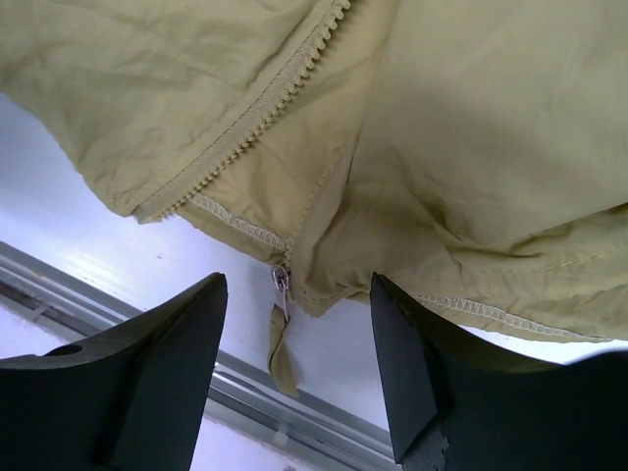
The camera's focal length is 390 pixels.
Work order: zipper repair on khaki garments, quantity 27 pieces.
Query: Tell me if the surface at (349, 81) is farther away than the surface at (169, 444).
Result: Yes.
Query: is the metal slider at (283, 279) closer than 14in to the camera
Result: Yes.
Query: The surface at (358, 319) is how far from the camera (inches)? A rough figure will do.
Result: 7
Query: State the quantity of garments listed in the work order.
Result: The work order lists 27 pieces.
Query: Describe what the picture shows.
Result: A khaki garment with an open zipper lies on a pale surface, with two black gripper fingers at the bottom of the view.
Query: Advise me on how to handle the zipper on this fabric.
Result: Hold the fabric flat and move the zipper gently so that the cloth doesn't catch in its teeth.
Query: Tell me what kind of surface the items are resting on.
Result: They are resting on a smooth, pale surface with a grey metallic-looking strip running across it.
